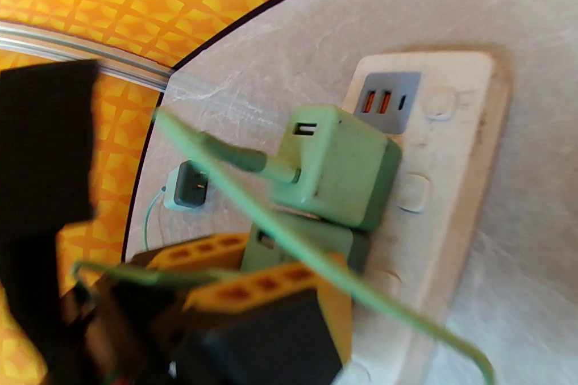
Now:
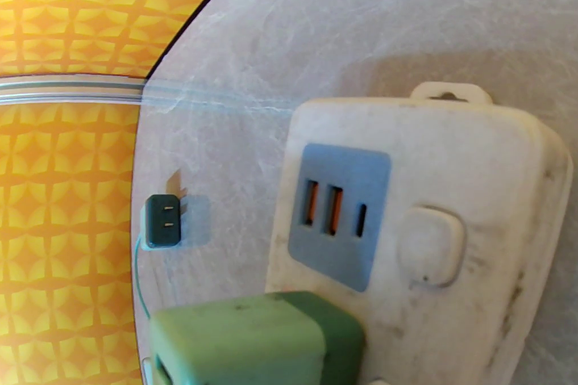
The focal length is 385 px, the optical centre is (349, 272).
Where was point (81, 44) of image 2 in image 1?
[131, 20]
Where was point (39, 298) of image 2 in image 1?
hidden
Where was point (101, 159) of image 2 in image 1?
[117, 133]
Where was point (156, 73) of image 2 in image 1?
[188, 65]
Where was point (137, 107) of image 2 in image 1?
[159, 93]
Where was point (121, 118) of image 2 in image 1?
[141, 100]
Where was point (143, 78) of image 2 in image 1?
[170, 67]
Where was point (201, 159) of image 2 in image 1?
[241, 137]
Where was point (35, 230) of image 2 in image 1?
hidden
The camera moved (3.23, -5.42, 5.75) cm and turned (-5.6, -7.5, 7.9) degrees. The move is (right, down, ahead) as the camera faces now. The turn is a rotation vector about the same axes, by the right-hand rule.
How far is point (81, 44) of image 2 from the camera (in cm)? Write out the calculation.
Match in image 1: (131, 20)
Lens distortion: too large to triangulate
Estimated depth: about 29.7 cm
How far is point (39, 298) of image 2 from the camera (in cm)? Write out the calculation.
Match in image 1: hidden, so can't triangulate
Estimated depth: about 39.8 cm
